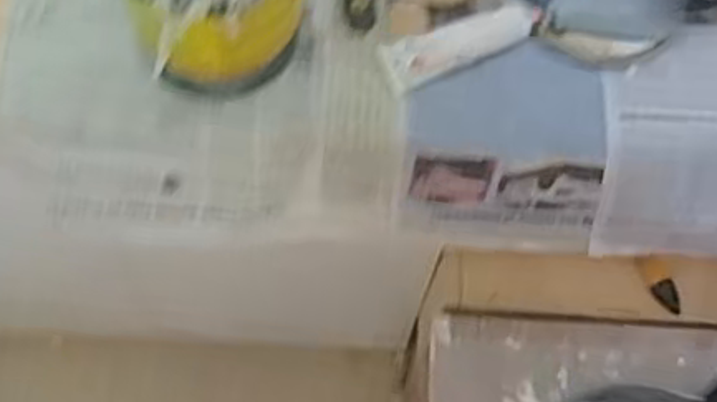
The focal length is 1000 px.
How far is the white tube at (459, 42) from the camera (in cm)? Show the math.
Endpoints: (386, 73), (536, 10)
Real span ≈ 15.5 cm
Span in the image = √((536 - 386)² + (73 - 10)²) = 163 px
Distance = focal length × real span / span in the image = 1000 × 15.5 / 163 = 95.1 cm
